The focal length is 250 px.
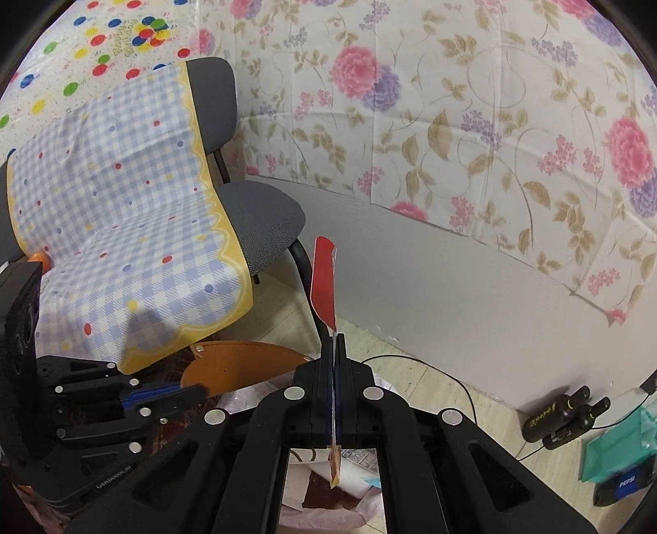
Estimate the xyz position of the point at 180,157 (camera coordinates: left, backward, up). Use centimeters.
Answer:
(34.2, -45.0, 27.6)

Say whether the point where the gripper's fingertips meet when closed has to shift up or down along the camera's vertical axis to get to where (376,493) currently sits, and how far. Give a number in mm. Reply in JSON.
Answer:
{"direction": "down", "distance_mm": 231}

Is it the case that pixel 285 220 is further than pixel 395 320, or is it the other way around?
pixel 395 320

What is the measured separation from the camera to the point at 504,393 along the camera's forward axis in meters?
0.506

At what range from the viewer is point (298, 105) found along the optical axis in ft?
1.518

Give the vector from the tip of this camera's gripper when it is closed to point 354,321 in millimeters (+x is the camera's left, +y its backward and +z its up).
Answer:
(-71, -642, -93)

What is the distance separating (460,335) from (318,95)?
611 mm

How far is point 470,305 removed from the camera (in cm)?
46.6

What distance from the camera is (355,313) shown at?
744 mm

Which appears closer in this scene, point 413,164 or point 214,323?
point 214,323

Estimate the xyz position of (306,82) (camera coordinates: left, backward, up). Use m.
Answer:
(0.053, -0.415, 0.420)

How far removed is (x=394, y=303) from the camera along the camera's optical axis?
2.014 ft

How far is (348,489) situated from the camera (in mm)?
260

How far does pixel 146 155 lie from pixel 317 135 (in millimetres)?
393

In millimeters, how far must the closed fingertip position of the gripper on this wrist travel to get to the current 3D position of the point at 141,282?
256

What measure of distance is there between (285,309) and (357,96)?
670 mm

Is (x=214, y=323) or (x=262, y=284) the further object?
(x=262, y=284)

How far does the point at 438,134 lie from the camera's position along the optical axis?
335 millimetres

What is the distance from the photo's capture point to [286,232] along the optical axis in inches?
12.58

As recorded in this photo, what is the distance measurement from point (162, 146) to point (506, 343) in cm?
87.5

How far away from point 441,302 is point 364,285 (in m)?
0.210

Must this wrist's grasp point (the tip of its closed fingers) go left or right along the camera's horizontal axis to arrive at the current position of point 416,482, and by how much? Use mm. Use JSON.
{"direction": "right", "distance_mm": 18}

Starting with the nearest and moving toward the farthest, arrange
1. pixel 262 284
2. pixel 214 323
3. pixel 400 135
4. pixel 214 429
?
pixel 214 429 → pixel 214 323 → pixel 400 135 → pixel 262 284

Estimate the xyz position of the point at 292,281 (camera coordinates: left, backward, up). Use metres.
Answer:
(0.137, -0.885, -0.005)

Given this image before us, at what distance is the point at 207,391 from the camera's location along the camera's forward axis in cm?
15.5

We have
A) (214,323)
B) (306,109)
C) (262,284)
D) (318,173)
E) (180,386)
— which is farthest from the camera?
(262,284)

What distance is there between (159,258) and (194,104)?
0.400 meters
